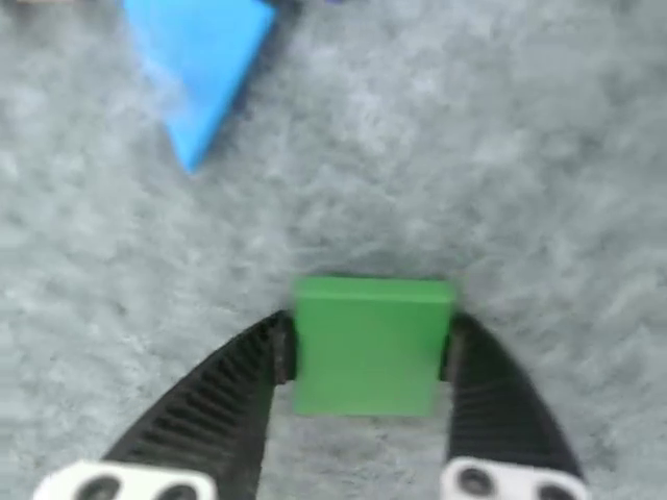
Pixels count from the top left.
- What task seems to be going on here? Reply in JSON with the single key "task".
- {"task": "grasping a green block with a gripper"}
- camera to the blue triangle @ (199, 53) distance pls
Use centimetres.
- 8.5 cm.
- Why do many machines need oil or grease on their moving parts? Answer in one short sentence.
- Lubrication reduces friction and wear between the moving parts.
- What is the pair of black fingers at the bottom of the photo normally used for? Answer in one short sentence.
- They are used for gripping and holding objects.
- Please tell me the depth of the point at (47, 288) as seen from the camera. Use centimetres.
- 11.1 cm.
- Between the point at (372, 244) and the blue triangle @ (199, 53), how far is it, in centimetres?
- 5.2 cm.
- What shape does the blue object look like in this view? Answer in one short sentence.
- It looks roughly like a triangle with a point facing downward.
